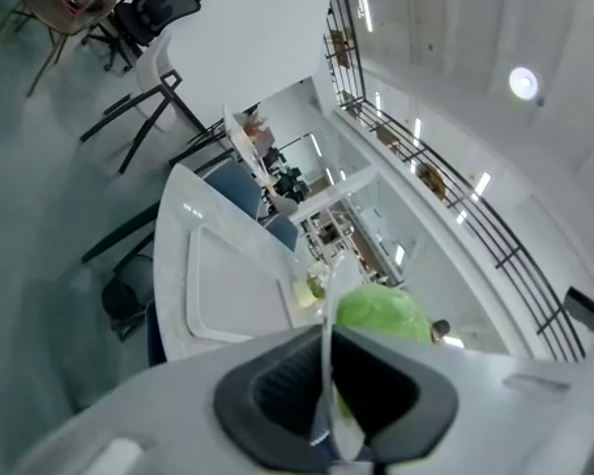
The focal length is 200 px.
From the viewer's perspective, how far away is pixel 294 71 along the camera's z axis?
8.110 feet

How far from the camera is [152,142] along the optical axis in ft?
5.271

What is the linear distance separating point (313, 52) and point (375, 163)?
2.227 m

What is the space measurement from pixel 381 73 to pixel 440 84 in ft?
6.773

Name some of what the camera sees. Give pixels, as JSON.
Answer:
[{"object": "cabbage", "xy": [381, 317]}]

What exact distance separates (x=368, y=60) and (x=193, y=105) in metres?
6.609

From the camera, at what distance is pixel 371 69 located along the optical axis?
5120 mm

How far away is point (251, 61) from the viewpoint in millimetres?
2161

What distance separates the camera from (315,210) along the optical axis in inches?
146.98

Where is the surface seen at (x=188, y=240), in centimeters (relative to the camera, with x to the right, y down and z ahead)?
(-25.4, 0.9, 43.9)

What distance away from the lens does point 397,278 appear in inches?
109.10

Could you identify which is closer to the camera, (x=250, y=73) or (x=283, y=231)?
(x=283, y=231)

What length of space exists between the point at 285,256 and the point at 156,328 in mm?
705

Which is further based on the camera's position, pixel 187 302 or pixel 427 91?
pixel 427 91

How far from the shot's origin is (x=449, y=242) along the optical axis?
2.463 metres

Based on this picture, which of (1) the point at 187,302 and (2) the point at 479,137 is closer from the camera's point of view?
(1) the point at 187,302

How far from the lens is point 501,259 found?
2.305 m

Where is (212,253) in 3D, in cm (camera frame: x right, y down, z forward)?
(-21.5, 4.2, 48.6)
